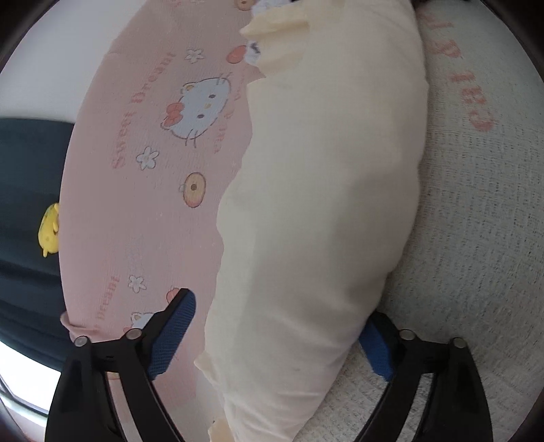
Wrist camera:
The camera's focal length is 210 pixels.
Pick the farther one: the spot at pixel (97, 225) or the spot at pixel (308, 376).
Of the two, the spot at pixel (97, 225) and the spot at pixel (308, 376), the farther is the spot at pixel (97, 225).
Pick the farther one: the spot at pixel (195, 196) or the spot at pixel (417, 184).
Of the two, the spot at pixel (195, 196) and the spot at pixel (417, 184), the farther is the spot at pixel (195, 196).
Pick the farther one: the spot at pixel (315, 382) or the spot at pixel (99, 275).
Of the two, the spot at pixel (315, 382) and the spot at pixel (99, 275), the farther is the spot at pixel (99, 275).
How far away does the spot at pixel (185, 385) sit from the point where this was shot?
The spot at pixel (185, 385) appears at a camera distance of 35.5 cm.
how far the spot at pixel (417, 184) from the spot at pixel (97, 225)
The estimated distance from the spot at pixel (97, 225) to the spot at pixel (417, 184) is 51.3 cm.
What distance separates the spot at pixel (308, 376) from the spot at pixel (99, 275)?
From the spot at pixel (308, 376) to the spot at pixel (99, 275) it is 48.7 cm.
